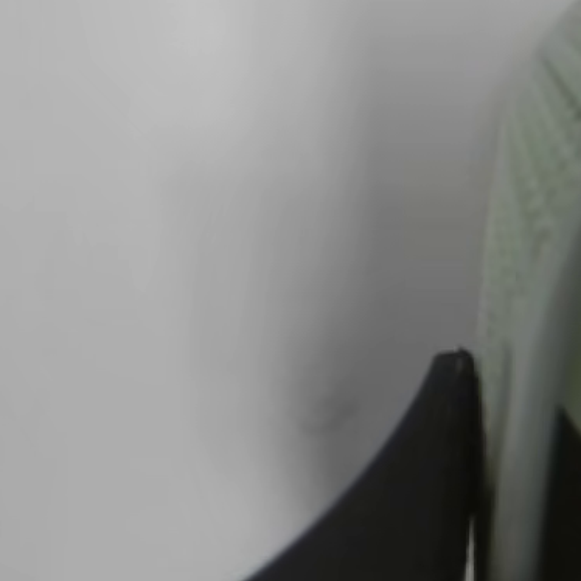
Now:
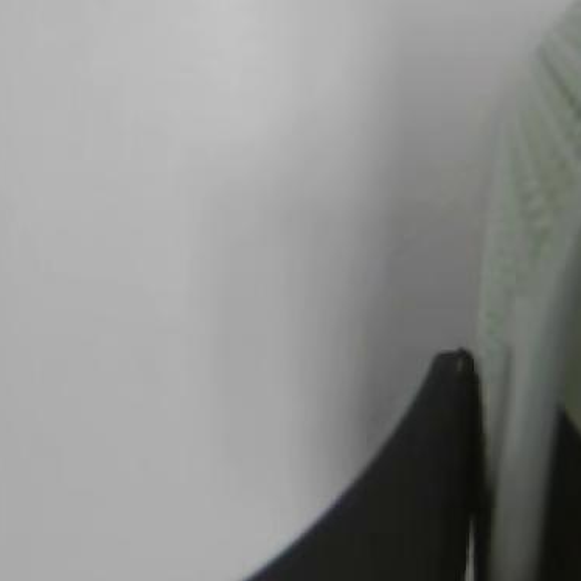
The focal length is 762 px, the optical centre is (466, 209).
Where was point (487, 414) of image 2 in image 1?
on the gripper
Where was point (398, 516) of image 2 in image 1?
on the gripper
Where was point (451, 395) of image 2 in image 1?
on the gripper
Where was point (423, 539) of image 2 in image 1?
on the gripper
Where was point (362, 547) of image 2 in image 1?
on the gripper
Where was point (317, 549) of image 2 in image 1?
on the gripper
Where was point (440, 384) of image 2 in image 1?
on the gripper
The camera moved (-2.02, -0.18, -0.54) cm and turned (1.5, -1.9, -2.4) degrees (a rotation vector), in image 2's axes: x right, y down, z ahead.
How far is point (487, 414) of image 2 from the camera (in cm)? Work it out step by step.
Match in image 1: it moves with the camera, so can't triangulate
Depth by eye ~ 10.5 cm
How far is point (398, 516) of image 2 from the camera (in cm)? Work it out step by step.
Match in image 1: it moves with the camera, so can't triangulate
Depth by eye ~ 7.5 cm
